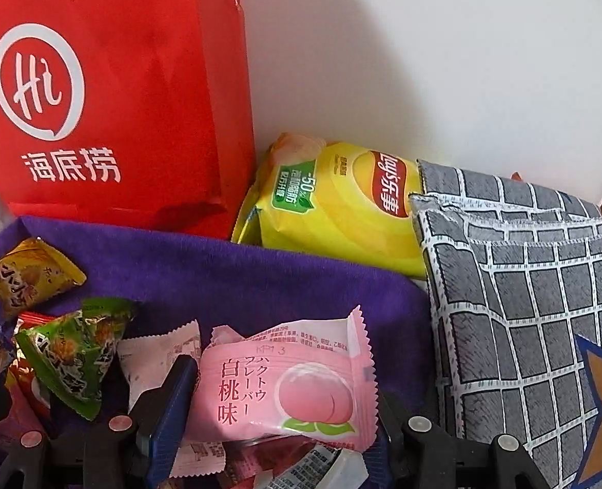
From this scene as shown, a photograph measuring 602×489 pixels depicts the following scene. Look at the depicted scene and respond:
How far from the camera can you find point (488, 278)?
0.198 m

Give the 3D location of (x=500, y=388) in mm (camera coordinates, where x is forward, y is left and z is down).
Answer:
(134, -111, 73)

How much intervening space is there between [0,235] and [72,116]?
0.156 m

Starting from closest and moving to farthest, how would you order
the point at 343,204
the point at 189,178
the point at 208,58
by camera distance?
the point at 208,58
the point at 189,178
the point at 343,204

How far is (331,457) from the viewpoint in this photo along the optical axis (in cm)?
10.5

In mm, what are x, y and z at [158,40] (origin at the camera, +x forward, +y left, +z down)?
(108, 59, -93)

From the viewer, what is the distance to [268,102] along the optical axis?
0.259 meters

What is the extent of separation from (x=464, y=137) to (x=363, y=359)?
0.264m

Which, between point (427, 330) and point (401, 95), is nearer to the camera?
point (427, 330)

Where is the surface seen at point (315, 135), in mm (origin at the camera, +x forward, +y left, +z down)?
(279, -15, -100)

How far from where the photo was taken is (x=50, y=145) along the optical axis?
152 mm

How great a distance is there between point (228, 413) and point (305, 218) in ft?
0.488

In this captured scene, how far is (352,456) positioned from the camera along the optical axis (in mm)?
110

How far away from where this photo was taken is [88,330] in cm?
13.4

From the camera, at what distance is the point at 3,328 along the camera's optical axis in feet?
0.542

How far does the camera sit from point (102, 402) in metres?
0.149

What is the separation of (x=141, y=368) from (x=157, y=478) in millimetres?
99

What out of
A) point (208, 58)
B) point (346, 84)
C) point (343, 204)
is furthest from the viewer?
point (346, 84)

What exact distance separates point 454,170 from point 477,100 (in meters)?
0.084

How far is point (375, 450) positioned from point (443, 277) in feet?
0.375

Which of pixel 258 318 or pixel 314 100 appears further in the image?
pixel 314 100

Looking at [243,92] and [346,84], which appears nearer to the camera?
[243,92]

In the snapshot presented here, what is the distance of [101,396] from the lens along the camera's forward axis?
151 mm
